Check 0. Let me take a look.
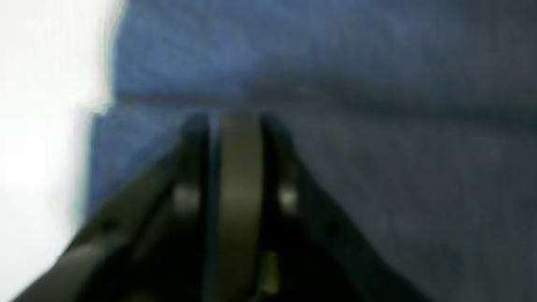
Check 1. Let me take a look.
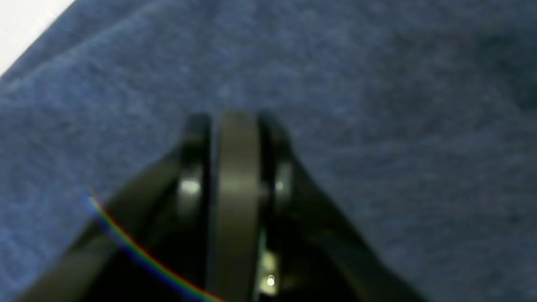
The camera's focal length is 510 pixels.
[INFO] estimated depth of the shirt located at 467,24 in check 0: 6 in
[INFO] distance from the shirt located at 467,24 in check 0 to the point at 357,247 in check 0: 4 in
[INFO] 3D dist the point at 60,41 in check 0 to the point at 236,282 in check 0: 4 in
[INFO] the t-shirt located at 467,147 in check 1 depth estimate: 6 in
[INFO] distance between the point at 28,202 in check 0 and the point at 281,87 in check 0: 3 in
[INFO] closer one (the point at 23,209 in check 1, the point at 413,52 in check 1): the point at 23,209 in check 1
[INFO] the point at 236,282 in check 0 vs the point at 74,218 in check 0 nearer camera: the point at 236,282 in check 0
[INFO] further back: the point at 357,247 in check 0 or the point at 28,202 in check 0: the point at 28,202 in check 0
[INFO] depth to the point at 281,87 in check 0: 6 in
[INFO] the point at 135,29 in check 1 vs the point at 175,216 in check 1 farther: the point at 135,29 in check 1
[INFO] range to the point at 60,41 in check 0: 6 in
